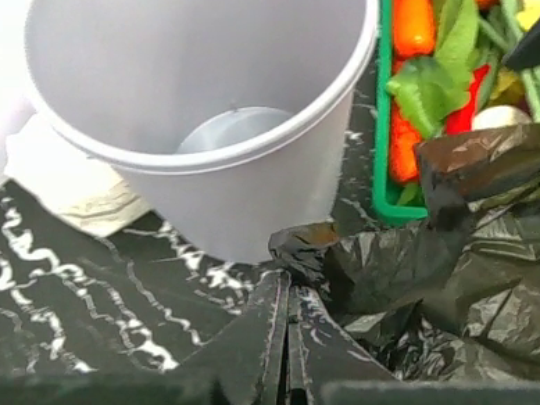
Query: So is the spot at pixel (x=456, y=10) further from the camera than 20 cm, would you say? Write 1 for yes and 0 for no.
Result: 1
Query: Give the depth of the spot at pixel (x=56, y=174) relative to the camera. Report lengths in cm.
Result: roughly 51.8 cm
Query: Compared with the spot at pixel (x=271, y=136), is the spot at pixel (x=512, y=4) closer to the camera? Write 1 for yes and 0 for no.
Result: 0
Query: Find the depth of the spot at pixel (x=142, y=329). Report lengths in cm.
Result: roughly 55.7 cm
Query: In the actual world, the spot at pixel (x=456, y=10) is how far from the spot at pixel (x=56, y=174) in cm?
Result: roughly 44.6 cm
